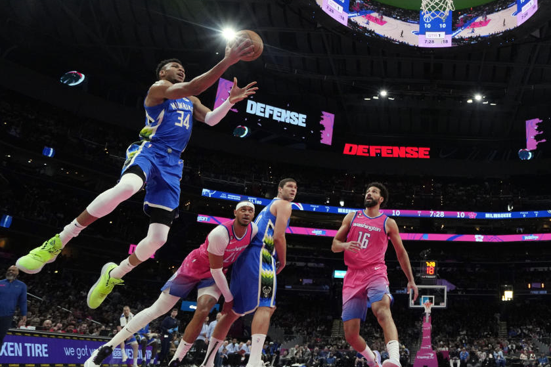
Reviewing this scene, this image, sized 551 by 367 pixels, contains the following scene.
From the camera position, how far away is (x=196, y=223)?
109 ft

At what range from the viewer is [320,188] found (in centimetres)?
3665

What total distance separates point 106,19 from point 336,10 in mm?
11421

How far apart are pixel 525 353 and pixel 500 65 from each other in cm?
1399

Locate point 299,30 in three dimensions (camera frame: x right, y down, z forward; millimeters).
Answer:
(1063, -6706, 23241)

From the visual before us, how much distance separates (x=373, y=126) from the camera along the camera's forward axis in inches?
1469

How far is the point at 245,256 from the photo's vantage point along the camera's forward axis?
580 cm

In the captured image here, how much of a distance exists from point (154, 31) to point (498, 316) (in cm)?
2726

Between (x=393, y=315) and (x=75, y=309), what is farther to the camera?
(x=393, y=315)

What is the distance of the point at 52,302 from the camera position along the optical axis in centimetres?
2126

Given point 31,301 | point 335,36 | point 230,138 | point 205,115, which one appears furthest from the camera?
point 230,138

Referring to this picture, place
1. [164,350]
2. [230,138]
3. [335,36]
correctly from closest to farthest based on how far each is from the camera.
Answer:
[164,350], [335,36], [230,138]

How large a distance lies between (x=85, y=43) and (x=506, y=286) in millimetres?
28822

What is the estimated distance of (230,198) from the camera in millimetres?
33045

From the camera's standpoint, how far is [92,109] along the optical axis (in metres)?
31.4

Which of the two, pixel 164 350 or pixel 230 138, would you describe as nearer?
pixel 164 350

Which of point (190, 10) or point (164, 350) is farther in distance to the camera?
point (190, 10)

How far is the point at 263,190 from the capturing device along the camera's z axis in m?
34.5

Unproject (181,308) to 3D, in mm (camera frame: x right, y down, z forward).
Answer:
(-5477, 7277, 30615)

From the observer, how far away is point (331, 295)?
116 ft

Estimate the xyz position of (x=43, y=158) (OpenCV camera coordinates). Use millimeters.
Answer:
(-11995, -1291, 27146)

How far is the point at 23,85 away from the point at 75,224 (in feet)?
88.7

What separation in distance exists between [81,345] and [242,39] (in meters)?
8.88
